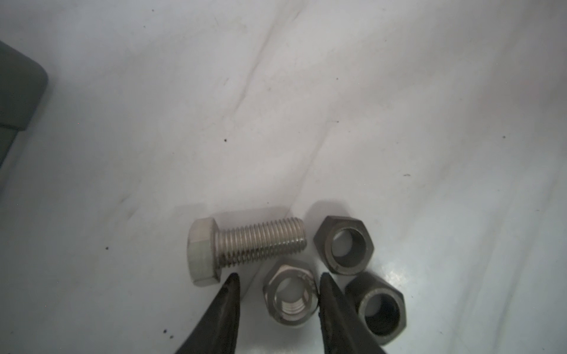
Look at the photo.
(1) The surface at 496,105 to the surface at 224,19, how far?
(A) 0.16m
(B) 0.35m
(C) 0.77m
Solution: A
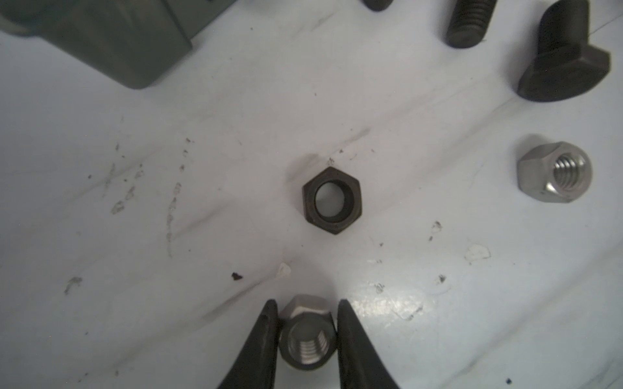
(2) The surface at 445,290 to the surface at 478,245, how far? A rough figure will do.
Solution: 0.03m
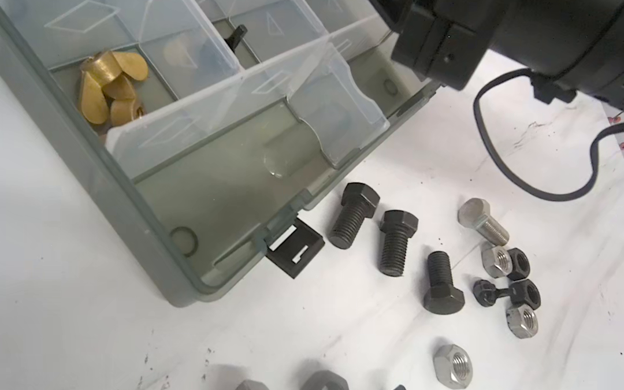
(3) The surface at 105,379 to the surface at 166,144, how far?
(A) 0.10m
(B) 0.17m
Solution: A
